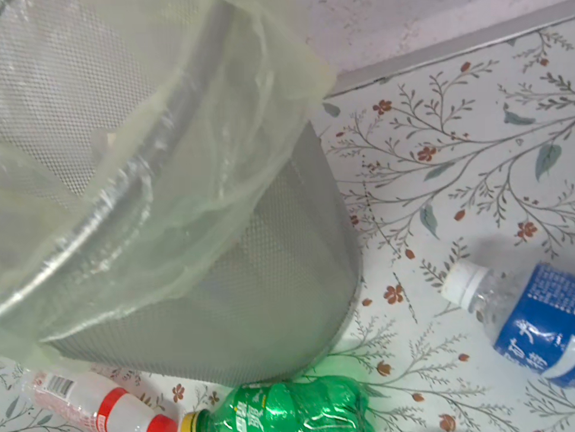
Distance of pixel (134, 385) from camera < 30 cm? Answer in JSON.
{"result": false}
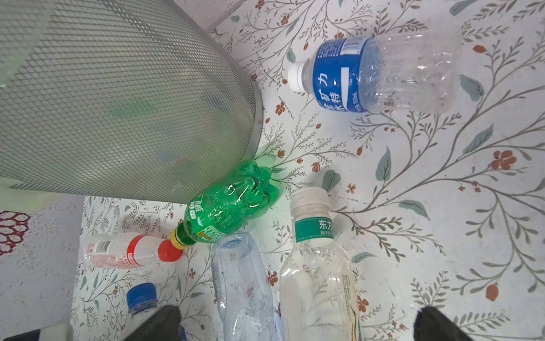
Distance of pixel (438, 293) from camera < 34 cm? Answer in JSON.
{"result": true}
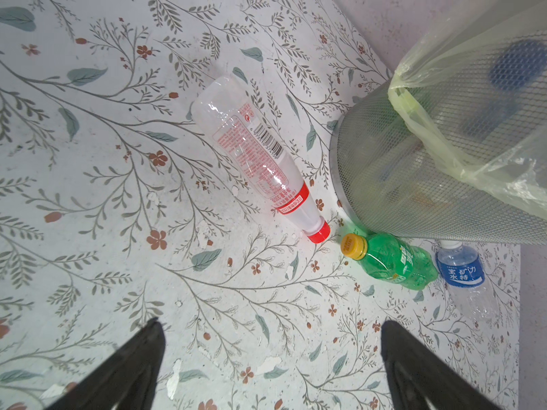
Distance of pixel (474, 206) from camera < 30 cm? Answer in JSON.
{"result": true}
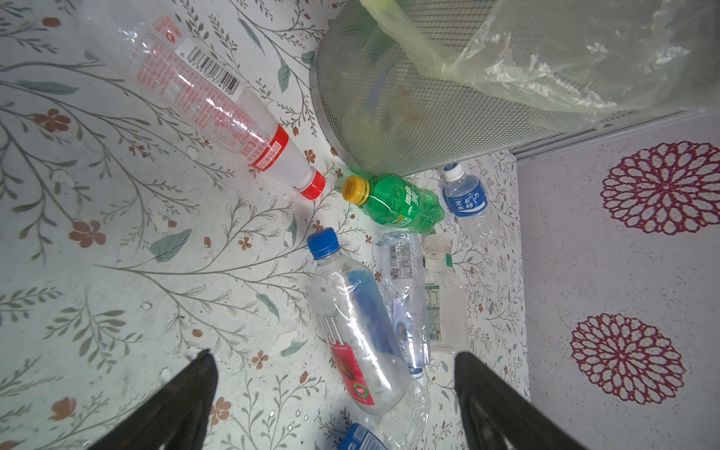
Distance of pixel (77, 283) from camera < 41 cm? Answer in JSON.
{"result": true}
